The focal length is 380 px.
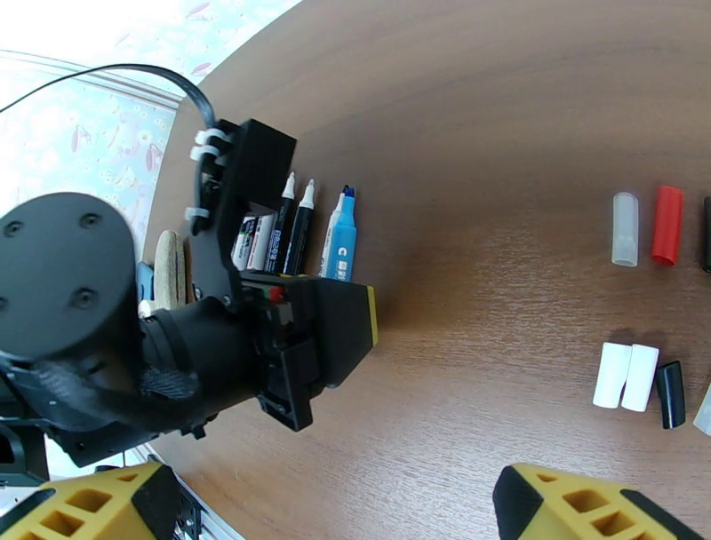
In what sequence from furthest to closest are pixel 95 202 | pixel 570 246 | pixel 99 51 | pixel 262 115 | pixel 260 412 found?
pixel 99 51 > pixel 262 115 > pixel 260 412 > pixel 570 246 > pixel 95 202

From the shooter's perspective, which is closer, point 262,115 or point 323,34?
point 323,34

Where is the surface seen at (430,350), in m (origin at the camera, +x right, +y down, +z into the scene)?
(0.052, 0.032, 0.229)

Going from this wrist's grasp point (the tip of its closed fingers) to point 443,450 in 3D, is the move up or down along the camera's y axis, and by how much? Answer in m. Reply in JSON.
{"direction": "down", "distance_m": 0.045}

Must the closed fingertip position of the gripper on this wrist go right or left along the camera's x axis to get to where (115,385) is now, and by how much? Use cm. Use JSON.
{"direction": "left", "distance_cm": 6.9}

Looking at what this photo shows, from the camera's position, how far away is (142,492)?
0.229 feet

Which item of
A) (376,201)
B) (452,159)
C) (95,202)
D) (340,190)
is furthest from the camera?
(340,190)

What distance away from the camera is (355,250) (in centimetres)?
28.1

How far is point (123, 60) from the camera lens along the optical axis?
0.546m

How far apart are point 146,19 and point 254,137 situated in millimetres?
594

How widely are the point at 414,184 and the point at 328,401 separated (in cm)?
17.3

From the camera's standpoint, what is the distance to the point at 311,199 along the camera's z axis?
0.311 metres

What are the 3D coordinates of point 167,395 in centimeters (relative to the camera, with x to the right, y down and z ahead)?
(-7.0, 3.8, 13.1)

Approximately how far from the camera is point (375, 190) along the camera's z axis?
0.274m

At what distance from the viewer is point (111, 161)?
648mm

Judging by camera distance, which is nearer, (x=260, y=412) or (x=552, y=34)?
(x=552, y=34)

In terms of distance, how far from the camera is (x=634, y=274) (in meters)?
0.148

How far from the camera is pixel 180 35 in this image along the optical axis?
50.7 centimetres

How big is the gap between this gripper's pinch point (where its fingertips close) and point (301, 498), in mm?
239

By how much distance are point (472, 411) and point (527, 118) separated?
0.185 metres

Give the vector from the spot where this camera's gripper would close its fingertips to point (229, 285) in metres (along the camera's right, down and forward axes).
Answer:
(-0.055, -0.055, 0.075)

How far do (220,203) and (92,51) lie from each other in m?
0.731

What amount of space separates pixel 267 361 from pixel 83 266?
10.0 cm

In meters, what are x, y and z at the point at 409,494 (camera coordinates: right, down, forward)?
(0.042, 0.130, 0.223)

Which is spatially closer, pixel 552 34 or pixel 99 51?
pixel 552 34

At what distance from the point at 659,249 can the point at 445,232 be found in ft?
0.449

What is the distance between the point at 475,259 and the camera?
21.5cm
